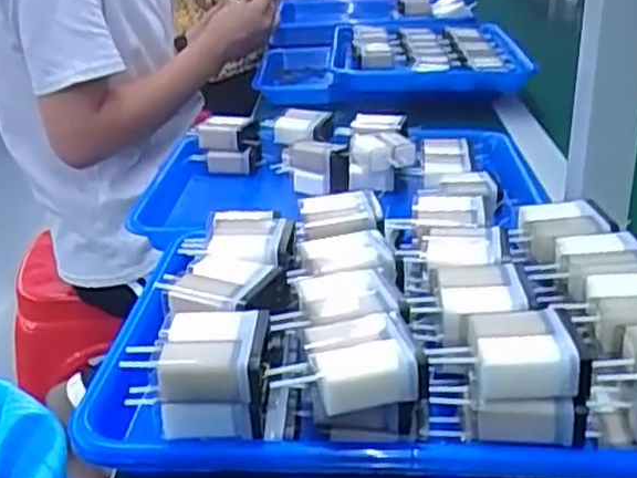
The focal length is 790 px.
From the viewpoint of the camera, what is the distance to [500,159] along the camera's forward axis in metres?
0.804

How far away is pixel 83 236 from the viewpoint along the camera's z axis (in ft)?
3.465

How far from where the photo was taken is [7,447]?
271 millimetres

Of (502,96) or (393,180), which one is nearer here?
(393,180)

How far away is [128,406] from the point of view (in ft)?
1.261

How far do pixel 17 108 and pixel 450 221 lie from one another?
710mm

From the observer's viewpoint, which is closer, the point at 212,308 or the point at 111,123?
the point at 212,308

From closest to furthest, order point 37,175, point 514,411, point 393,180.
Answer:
point 514,411, point 393,180, point 37,175

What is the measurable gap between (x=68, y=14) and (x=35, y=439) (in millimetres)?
728

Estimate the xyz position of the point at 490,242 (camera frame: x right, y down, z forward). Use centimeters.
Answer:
(9.8, 0.2, 45.2)

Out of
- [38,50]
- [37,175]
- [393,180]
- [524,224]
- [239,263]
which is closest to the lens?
[239,263]

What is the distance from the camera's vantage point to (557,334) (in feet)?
1.184

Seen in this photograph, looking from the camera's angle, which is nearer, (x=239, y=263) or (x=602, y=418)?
(x=602, y=418)

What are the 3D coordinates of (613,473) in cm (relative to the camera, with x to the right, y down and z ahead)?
(12.8, 10.2, 34.8)

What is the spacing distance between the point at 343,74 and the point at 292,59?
32.6cm

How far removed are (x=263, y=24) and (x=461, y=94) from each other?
296 mm

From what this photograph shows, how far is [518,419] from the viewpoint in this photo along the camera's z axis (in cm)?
35.6

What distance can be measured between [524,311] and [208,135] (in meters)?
0.477

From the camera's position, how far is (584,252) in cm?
44.2

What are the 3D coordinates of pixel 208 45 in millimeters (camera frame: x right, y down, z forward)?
(-150, -262, 1071)

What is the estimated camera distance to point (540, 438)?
358mm

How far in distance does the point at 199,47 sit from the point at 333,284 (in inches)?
29.29

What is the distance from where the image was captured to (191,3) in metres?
1.996
